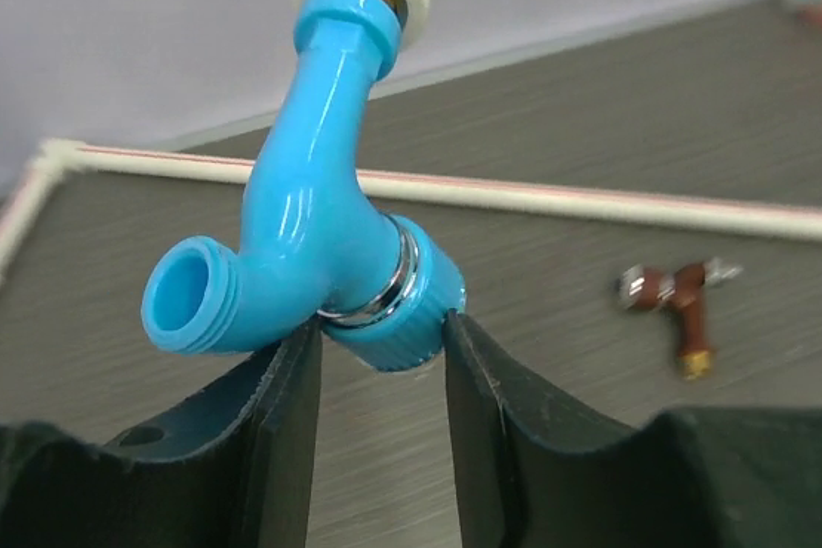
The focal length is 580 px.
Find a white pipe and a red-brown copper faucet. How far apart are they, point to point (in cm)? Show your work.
White pipe: pixel (587, 203), depth: about 54.9 cm
Red-brown copper faucet: pixel (646, 288), depth: about 48.6 cm
Gap across the image: about 8.1 cm
Depth gap = 54.9 - 48.6 = 6.3 cm
Straight-line distance = sqrt(gap across the image^2 + depth gap^2) = sqrt(8.1^2 + 6.3^2) = 10.3 cm
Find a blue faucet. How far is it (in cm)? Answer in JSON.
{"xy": [320, 254], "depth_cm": 11.7}
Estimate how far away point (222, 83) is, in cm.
64.0
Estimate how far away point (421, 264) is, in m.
0.14
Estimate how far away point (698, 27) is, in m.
0.71
